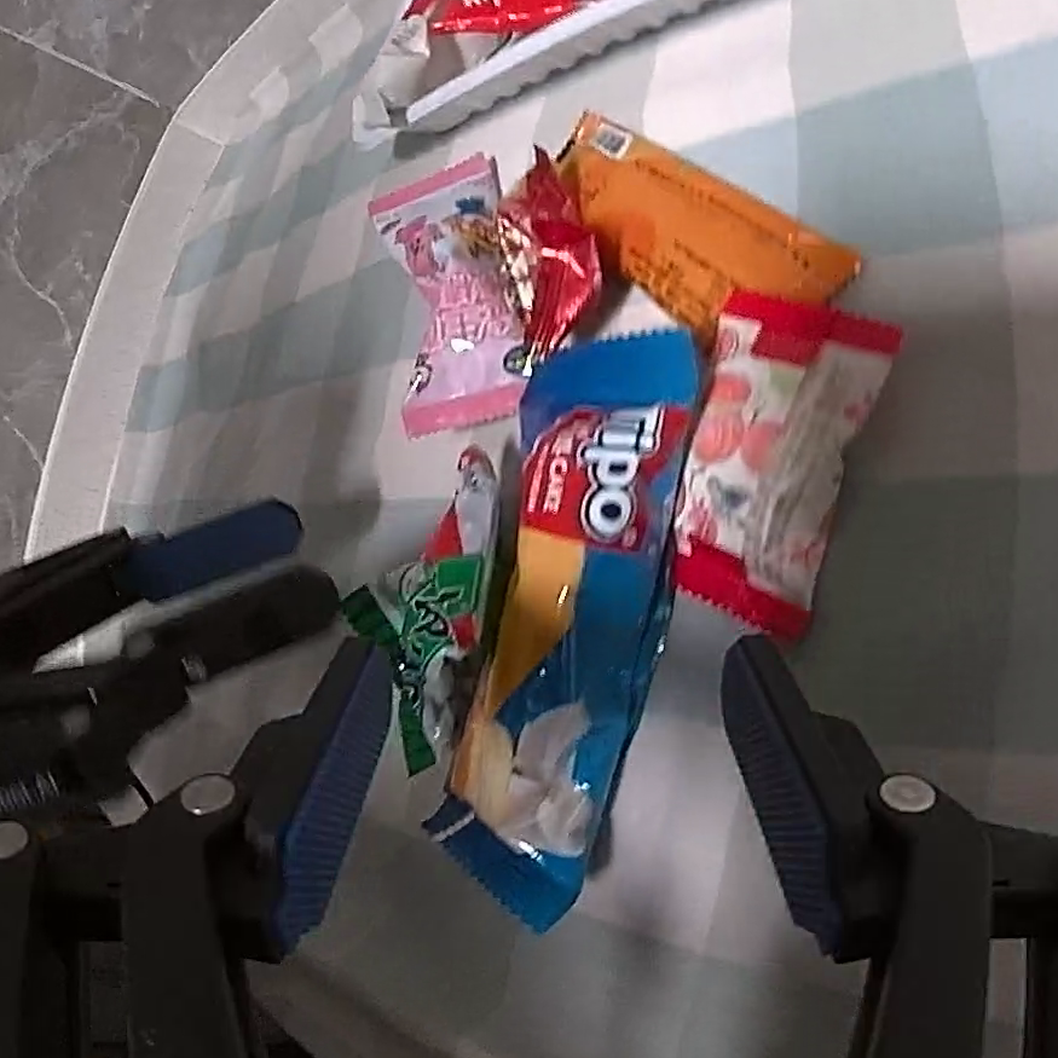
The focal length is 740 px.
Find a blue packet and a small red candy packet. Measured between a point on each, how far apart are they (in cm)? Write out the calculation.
Blue packet: pixel (608, 412), depth ≈ 15.7 cm
Small red candy packet: pixel (796, 374), depth ≈ 14.4 cm
Gap in the image plane ≈ 3.8 cm
Depth gap = 15.7 - 14.4 = 1.3 cm
Straight-line distance = √(gap in the image plane² + depth gap²) = √(3.8² + 1.3²) = 4.0 cm
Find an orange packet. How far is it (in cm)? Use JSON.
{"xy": [682, 232], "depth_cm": 18.1}
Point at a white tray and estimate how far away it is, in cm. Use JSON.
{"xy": [582, 41], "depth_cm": 23.0}
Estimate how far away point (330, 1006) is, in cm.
19.8
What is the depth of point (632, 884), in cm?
15.0
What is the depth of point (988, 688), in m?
0.114
